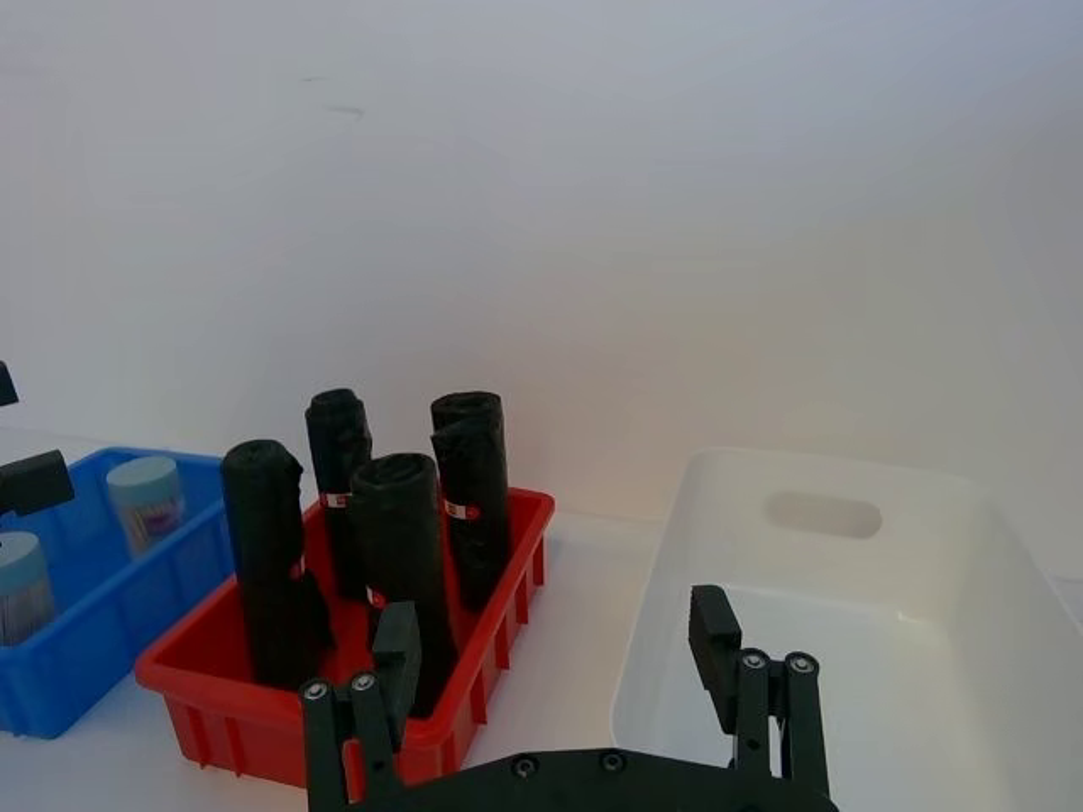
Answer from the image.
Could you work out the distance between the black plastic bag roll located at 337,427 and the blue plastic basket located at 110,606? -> 17.7 cm
